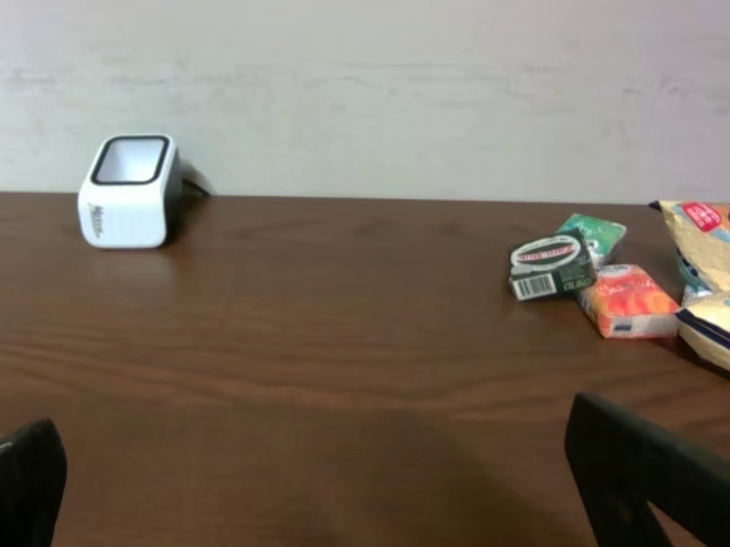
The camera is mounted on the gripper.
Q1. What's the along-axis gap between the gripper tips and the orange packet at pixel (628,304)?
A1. 25.5 cm

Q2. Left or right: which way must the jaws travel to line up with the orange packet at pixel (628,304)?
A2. Right

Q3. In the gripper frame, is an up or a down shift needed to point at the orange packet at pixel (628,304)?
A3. Down

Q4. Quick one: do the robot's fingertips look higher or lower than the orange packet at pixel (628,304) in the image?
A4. Lower

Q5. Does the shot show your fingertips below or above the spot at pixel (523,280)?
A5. Below

